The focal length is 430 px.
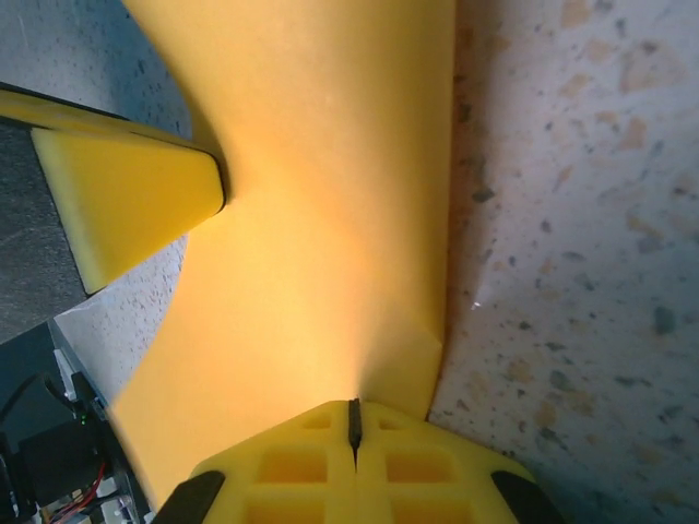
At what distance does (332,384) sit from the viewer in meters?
0.098

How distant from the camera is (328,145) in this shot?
2.99 inches

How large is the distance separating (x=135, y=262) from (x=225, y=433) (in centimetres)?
9.8

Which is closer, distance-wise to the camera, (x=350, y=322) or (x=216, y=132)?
(x=350, y=322)

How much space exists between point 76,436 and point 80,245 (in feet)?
1.295

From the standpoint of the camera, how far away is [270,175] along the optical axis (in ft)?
0.310

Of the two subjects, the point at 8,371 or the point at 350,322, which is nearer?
the point at 350,322

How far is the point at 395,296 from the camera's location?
7.5 centimetres

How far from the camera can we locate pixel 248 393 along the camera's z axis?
5.50 inches

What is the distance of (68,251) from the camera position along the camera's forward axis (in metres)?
0.088

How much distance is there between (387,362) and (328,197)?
0.034m

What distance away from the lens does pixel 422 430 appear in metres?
0.074

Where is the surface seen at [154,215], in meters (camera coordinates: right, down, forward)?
(-0.045, -0.012, 0.098)

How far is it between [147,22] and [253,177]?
6.6 cm

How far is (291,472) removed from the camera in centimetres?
7.0

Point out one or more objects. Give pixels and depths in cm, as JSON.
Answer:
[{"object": "paper", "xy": [328, 164], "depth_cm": 7.8}]

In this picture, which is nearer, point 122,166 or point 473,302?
point 473,302

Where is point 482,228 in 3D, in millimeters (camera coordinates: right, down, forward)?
(19, -5, 62)
